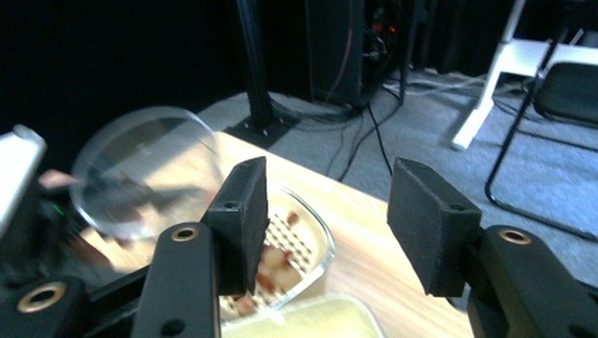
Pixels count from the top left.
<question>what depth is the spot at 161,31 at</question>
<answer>The spot at 161,31 sits about 50 inches away.</answer>
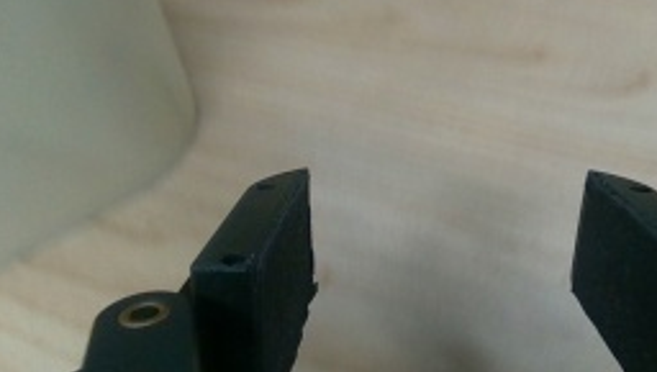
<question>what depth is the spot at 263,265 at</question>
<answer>The spot at 263,265 sits about 3 inches away.</answer>
